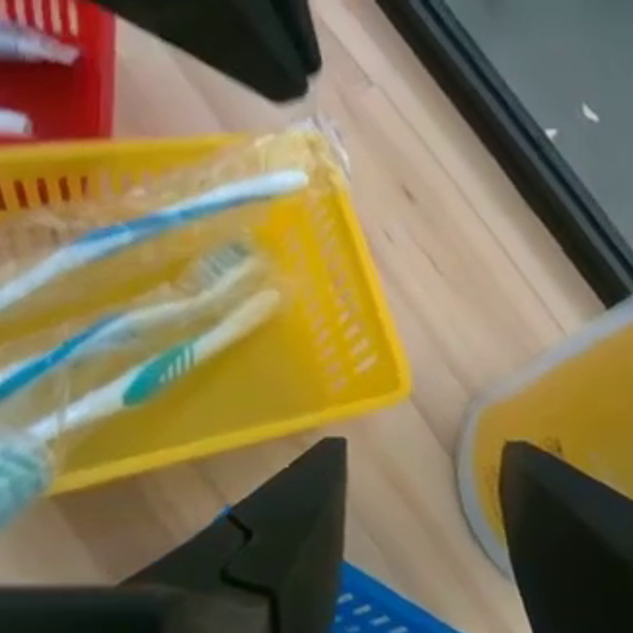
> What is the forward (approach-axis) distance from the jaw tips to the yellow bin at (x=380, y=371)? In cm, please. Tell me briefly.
About 11.9 centimeters, forward only.
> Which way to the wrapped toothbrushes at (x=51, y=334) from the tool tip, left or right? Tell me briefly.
Left, no doubt.
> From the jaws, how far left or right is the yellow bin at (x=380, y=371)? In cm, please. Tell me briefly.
Approximately 1.0 centimeters left.
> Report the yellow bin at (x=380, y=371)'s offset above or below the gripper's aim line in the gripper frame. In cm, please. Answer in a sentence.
It's 3.2 centimeters down.
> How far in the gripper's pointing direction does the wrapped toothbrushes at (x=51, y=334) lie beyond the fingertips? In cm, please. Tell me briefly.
8.6 centimeters.
